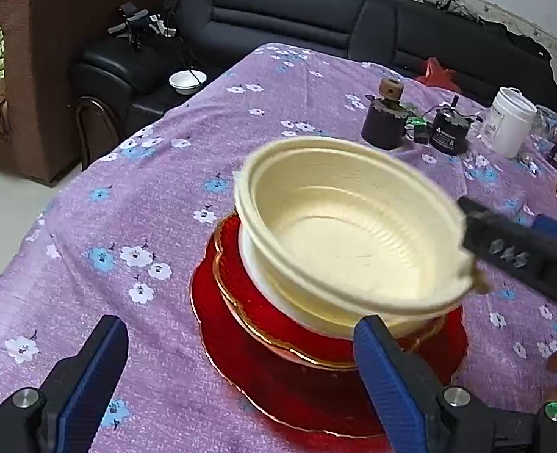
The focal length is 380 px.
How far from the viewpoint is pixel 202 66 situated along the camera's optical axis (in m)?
1.473

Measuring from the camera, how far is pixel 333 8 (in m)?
1.378

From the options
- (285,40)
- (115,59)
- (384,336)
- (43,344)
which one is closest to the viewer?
(384,336)

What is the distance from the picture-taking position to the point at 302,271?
16.1 cm

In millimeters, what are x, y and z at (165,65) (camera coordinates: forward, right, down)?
(1292, -421, -616)

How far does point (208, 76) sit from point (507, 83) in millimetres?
1315

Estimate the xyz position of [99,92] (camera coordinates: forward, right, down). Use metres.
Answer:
(1.207, -0.651, -0.497)

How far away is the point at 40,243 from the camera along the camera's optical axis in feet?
0.916

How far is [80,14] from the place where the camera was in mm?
1073

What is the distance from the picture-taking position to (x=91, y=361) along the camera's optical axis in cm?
8.7

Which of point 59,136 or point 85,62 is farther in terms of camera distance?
point 59,136

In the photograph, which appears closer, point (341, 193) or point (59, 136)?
point (341, 193)

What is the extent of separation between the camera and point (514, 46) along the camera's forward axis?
131.4cm

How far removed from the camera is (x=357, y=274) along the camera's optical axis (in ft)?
0.718

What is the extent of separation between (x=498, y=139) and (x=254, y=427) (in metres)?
0.613

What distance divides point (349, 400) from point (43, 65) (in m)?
1.369

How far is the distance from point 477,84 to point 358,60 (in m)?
0.551

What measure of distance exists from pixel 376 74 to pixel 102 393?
0.782m

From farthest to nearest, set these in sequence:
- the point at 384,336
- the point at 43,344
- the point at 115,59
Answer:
the point at 115,59
the point at 43,344
the point at 384,336

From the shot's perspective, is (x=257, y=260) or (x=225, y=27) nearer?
(x=257, y=260)

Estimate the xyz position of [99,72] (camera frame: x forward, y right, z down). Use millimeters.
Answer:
(1155, -633, -557)

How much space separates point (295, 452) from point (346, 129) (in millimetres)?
438

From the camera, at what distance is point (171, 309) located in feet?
0.881
